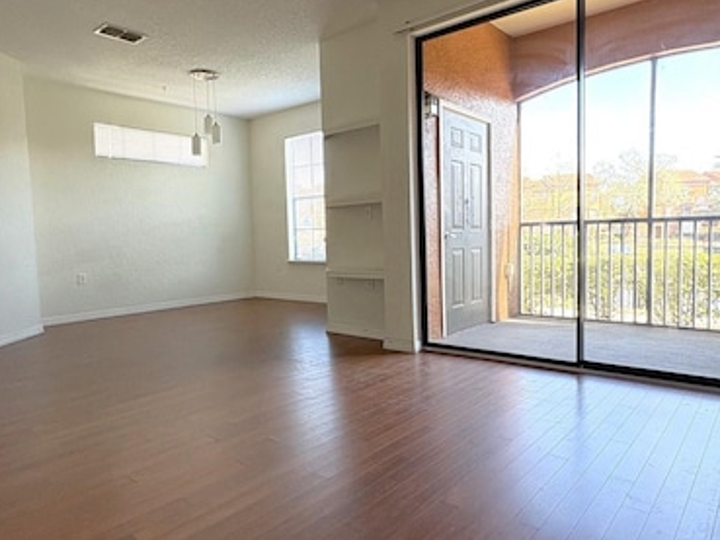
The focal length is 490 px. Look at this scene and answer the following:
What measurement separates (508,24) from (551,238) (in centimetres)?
224

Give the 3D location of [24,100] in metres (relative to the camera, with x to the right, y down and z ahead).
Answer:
(-3.68, -1.87, 5.58)

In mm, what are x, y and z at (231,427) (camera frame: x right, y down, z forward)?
(-650, 805, 2548)

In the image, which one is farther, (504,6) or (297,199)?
(297,199)

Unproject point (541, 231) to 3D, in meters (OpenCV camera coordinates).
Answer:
(2.01, -0.43, 5.32)

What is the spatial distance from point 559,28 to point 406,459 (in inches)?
177

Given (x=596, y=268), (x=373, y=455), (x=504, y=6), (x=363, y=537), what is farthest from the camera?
(x=596, y=268)

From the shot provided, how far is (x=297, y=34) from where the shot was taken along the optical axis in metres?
4.58

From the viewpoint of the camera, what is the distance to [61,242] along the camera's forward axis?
19.8 feet

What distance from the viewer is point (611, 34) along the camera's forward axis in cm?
462

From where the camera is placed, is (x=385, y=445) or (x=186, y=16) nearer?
(x=385, y=445)

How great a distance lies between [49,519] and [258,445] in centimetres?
82

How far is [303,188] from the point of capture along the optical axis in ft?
24.0

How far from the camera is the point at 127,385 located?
3.40 metres

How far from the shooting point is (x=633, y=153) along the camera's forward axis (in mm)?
4672

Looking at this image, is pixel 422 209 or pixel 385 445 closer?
pixel 385 445

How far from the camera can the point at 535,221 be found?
5338 mm

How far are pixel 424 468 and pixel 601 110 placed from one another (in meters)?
4.07

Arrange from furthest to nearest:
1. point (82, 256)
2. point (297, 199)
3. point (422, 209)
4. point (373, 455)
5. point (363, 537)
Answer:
point (297, 199), point (82, 256), point (422, 209), point (373, 455), point (363, 537)

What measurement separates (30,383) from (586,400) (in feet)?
12.0

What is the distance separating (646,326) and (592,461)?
11.1 feet

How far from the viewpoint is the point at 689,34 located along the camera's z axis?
167 inches

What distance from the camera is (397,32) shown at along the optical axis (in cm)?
388
